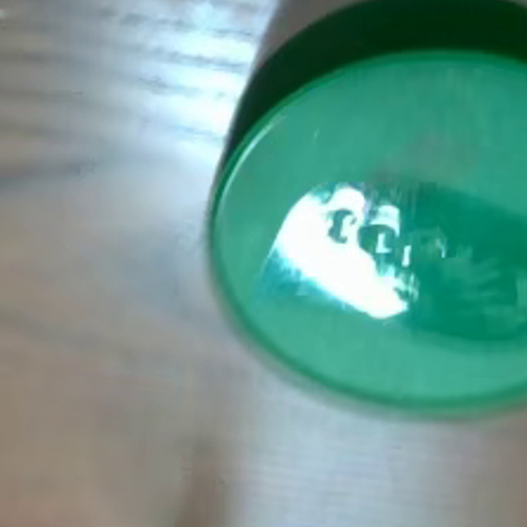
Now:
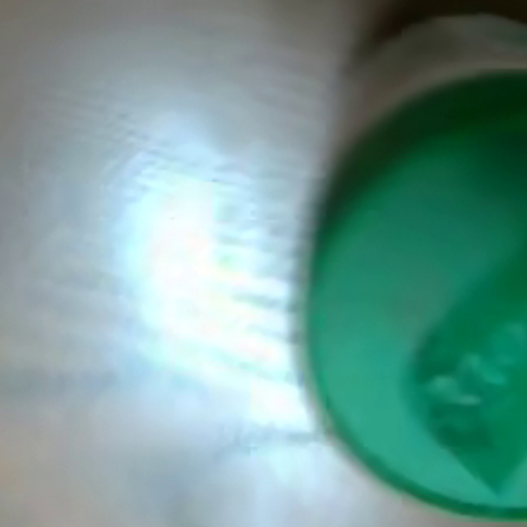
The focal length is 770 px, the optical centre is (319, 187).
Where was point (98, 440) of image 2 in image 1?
[83, 231]
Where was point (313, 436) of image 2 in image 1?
hidden
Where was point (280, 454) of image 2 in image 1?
hidden
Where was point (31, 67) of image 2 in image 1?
out of view
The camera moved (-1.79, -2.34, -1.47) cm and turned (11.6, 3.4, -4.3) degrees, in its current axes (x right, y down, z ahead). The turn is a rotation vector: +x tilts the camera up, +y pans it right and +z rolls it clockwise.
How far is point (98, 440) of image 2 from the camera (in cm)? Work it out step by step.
Same point in image 1: (83, 231)
Lens distortion: small
With the camera's turn undone = (83, 231) rotated by (-11.6, -3.4, 4.3) degrees = (15, 373)
Parallax in x = 15 − 98 = -83 px
Pixels from centre = 15 − 319 = -304 px
Depth = (focal length × move right − pixels from centre × move ahead) ÷ parallax = (770 × (-1.79) − (-304) × (-1.47)) ÷ (-83) = (-1378.3 − 446.88) ÷ (-83) = -1825.18 ÷ (-83) = 22.0 cm
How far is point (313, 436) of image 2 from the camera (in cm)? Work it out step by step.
Same point in image 1: hidden, so can't triangulate
Depth by eye ≈ 21.7 cm
